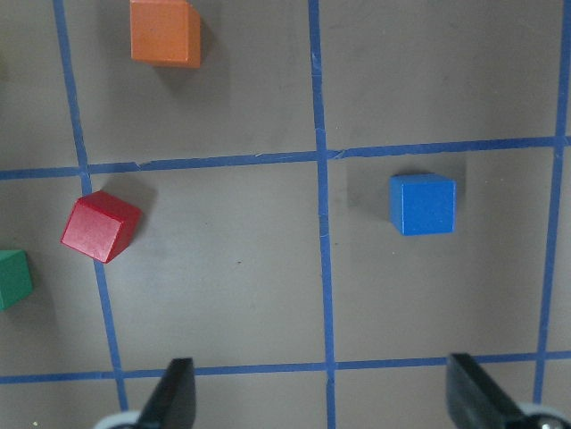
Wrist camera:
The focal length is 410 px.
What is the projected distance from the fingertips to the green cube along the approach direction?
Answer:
26.9 centimetres
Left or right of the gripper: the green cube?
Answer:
left
